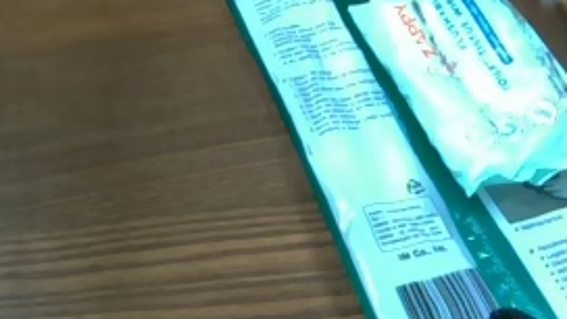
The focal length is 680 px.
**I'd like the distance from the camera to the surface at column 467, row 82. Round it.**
Close to 33 centimeters.

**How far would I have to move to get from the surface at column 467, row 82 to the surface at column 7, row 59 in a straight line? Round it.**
Around 24 centimeters.

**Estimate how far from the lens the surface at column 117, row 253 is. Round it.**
Close to 31 centimeters.

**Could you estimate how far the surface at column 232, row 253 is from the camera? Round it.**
I'd estimate 31 centimeters.

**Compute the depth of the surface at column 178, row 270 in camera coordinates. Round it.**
About 31 centimeters from the camera.

